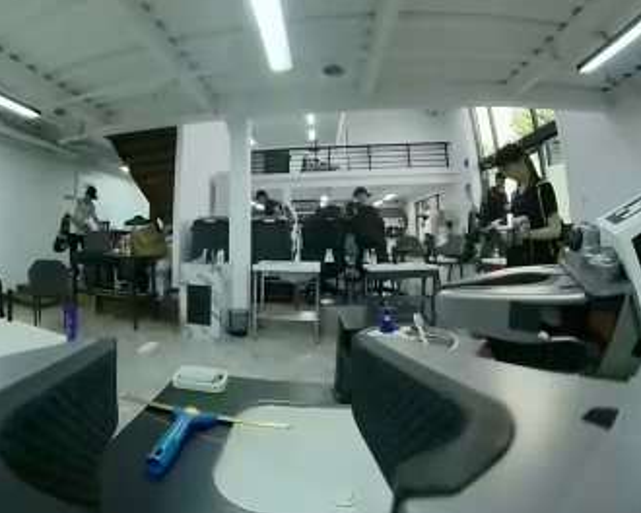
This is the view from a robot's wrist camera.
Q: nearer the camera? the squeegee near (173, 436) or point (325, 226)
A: The squeegee near (173, 436).
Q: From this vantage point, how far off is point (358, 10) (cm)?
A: 204.1 centimeters.
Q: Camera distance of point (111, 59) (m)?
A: 2.091 meters.
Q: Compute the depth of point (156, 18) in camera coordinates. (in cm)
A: 171.1 centimeters.
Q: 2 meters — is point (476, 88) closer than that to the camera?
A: No.
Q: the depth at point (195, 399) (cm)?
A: 62.4 centimeters.
